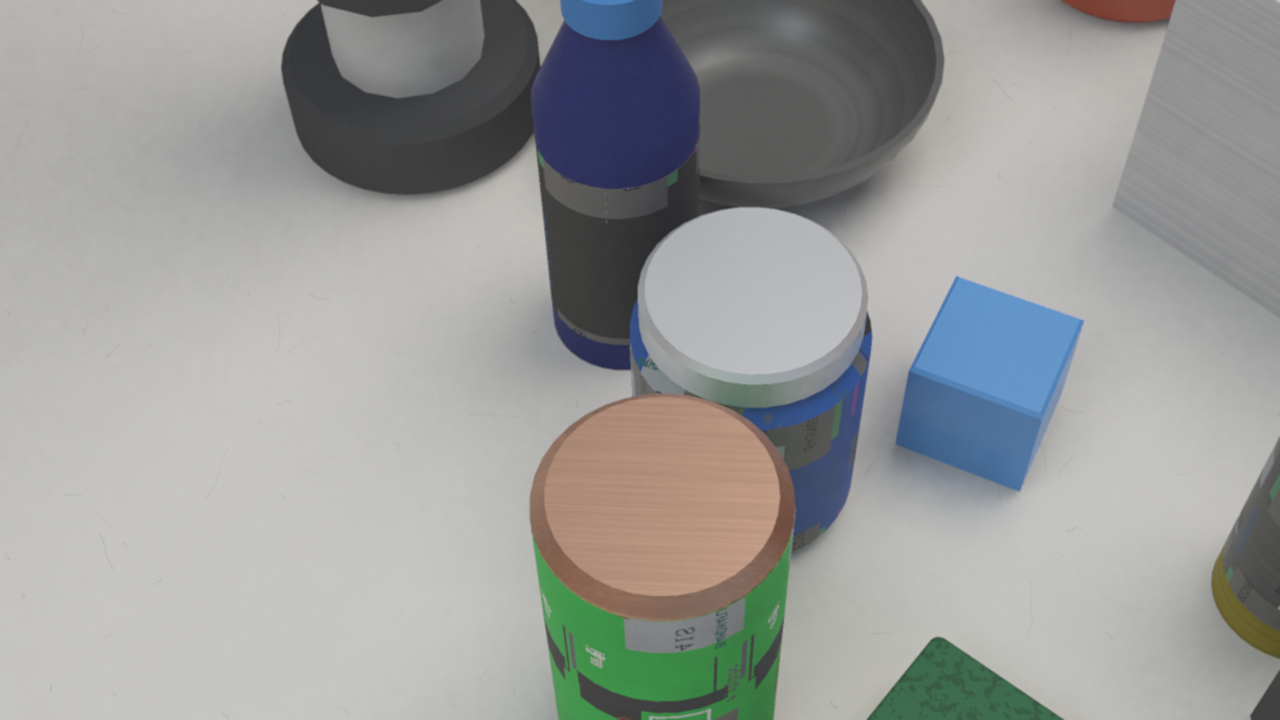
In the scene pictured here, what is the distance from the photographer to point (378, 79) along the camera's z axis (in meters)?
0.605

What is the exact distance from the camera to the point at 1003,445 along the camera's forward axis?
0.523 m

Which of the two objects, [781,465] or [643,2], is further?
[643,2]

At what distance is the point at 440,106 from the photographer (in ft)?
1.991

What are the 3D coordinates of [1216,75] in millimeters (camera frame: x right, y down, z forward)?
(193, -95, 541)

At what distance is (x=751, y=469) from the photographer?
1.317 ft

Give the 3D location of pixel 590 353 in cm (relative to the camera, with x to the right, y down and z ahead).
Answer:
(-1.7, -0.2, 57.0)

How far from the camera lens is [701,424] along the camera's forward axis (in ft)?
1.345

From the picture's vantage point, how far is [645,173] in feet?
1.628

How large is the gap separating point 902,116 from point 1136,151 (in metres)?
0.088

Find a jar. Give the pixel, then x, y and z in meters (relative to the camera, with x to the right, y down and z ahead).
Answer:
(763, 341), at (0.035, -0.005, 0.455)

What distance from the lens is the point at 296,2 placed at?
69.8 cm

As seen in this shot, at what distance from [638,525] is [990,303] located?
190 millimetres

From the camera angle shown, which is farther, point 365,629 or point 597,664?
point 365,629

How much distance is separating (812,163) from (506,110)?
120 millimetres

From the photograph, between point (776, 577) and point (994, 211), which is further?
point (994, 211)

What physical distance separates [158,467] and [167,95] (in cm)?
18.6

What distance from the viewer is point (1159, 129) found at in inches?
22.61

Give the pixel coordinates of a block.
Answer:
(987, 382)
